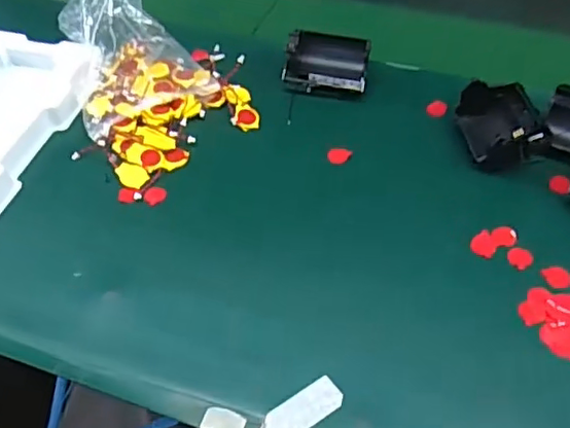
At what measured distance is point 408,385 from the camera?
0.349m

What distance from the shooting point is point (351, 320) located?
0.374m

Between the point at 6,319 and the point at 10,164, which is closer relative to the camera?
the point at 6,319

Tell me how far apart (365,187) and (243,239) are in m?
0.101

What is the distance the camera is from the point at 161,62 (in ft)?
1.747

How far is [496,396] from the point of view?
0.348 meters

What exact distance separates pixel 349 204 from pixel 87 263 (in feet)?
0.621

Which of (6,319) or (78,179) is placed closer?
(6,319)

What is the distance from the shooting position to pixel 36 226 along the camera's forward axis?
1.413 ft

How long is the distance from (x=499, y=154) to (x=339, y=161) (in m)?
0.121

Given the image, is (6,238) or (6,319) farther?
(6,238)

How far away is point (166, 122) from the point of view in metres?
0.488

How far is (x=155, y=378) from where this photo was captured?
359mm

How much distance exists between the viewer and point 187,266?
0.409 meters

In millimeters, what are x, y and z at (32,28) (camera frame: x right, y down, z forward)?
(-279, -205, 657)

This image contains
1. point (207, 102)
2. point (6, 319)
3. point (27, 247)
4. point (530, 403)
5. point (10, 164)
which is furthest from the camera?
point (207, 102)

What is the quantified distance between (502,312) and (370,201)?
120mm

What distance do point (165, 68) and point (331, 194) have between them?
205 mm

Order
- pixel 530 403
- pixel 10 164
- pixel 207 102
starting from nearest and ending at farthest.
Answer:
pixel 530 403, pixel 10 164, pixel 207 102

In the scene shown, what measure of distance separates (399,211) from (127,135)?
22.2 centimetres

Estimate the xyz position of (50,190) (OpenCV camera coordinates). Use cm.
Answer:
(-17.8, -1.8, 45.4)

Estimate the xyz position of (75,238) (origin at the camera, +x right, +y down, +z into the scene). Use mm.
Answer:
(-149, 17, 425)

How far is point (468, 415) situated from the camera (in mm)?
341
